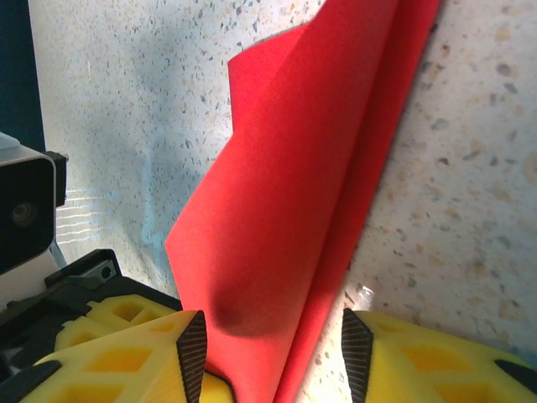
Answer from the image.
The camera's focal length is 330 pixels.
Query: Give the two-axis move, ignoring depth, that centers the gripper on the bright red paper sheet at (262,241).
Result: 0.4 centimeters left, 1.9 centimeters up
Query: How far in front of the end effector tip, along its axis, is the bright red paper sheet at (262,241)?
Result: 1.6 centimeters
